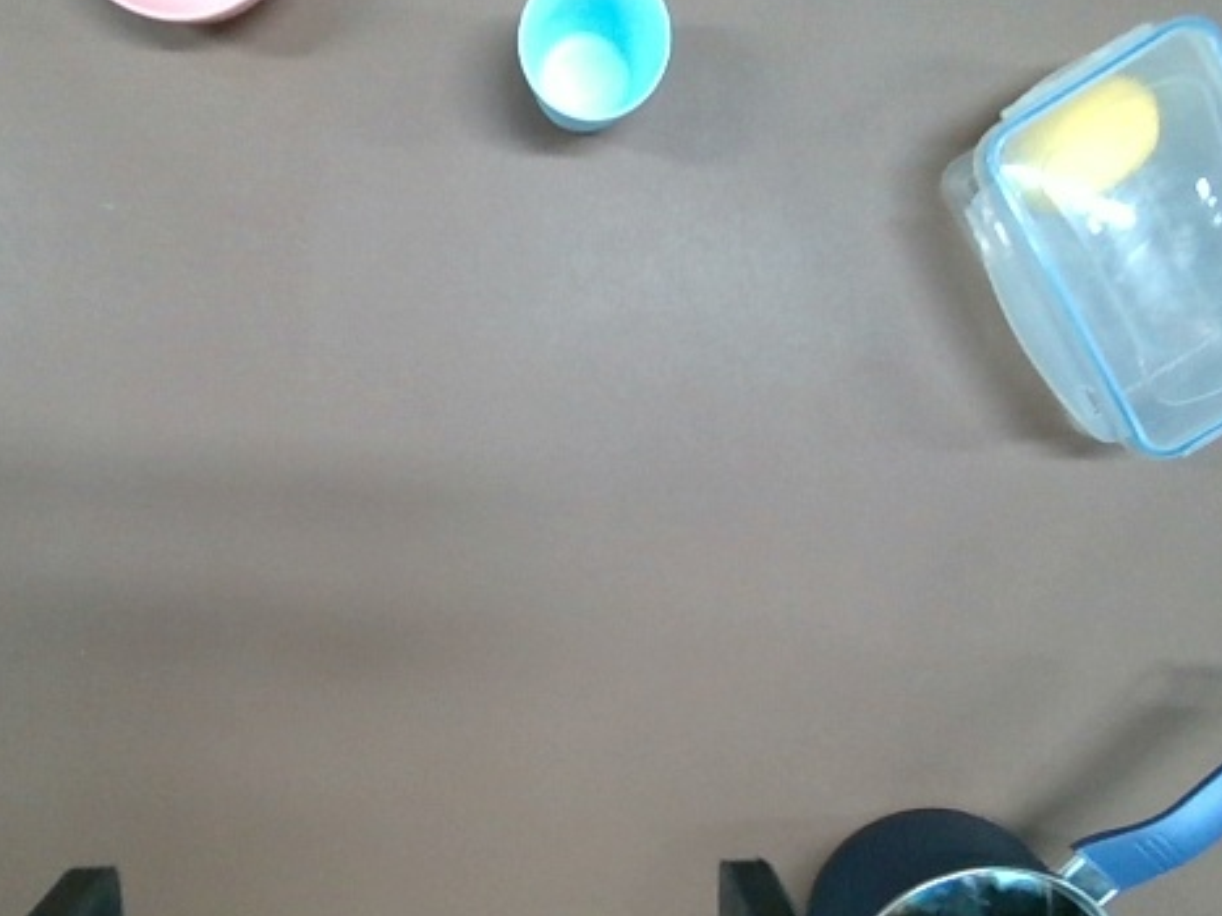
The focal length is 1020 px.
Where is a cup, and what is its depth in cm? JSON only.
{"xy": [595, 37], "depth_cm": 55.4}
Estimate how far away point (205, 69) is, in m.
0.58
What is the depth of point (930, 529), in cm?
61.3
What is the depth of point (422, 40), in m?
0.57
